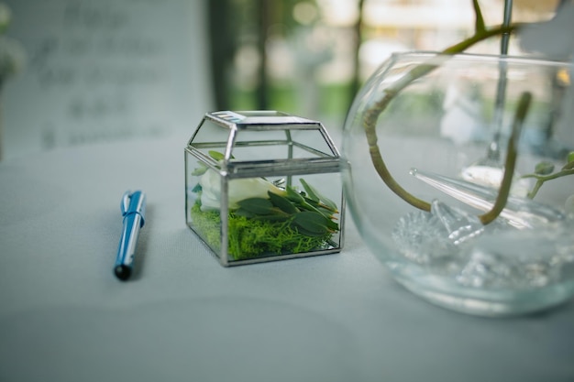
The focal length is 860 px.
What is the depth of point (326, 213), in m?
0.610
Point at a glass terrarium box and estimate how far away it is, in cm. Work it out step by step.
Pixel: (264, 186)
Opposite edges: (187, 146), (341, 230)
Size in pixels = √((341 - 187)² + (230 - 146)²) = 175 px
Physical size ≈ 12.0 cm
Depth = focal length × physical size / size in pixels = 860 × 12.0 / 175 = 59.0 cm
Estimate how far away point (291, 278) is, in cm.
55.5
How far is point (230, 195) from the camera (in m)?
0.571
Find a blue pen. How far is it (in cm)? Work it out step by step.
Pixel: (129, 232)
Opposite edges: (121, 279), (137, 191)
Size in pixels = √((137 - 121)² + (279 - 191)²) = 89 px
Physical size ≈ 6.3 cm
Depth = focal length × physical size / size in pixels = 860 × 6.3 / 89 = 60.9 cm
